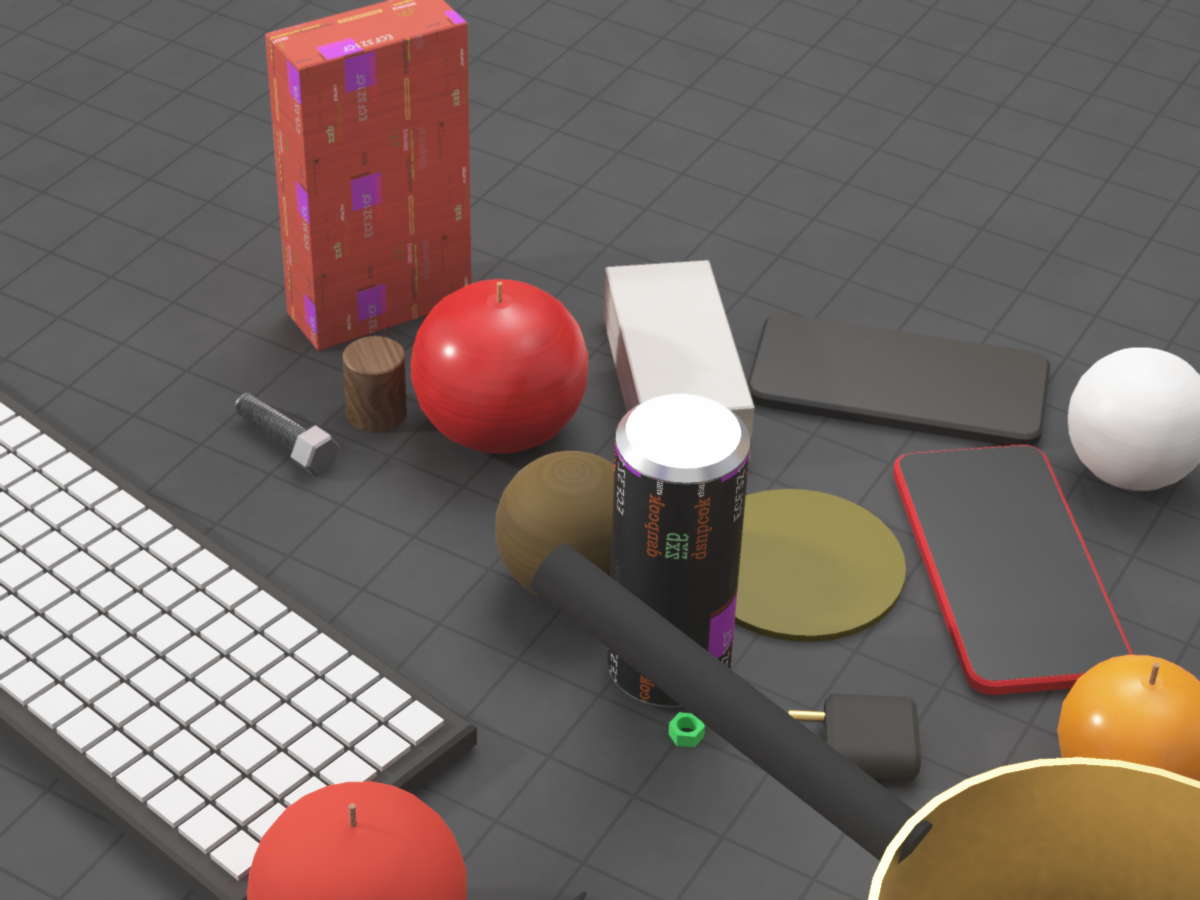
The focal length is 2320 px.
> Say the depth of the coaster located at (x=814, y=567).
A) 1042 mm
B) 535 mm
A)
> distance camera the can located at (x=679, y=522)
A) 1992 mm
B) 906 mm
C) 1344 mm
B)
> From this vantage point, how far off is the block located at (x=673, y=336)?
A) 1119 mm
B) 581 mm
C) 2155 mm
A)
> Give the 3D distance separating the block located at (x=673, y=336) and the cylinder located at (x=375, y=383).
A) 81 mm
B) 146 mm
B)
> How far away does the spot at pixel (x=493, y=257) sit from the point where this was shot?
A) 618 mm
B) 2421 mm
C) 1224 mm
C)
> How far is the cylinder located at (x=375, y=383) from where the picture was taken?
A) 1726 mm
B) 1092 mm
B)
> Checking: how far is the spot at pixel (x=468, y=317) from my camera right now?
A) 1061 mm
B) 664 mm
A)
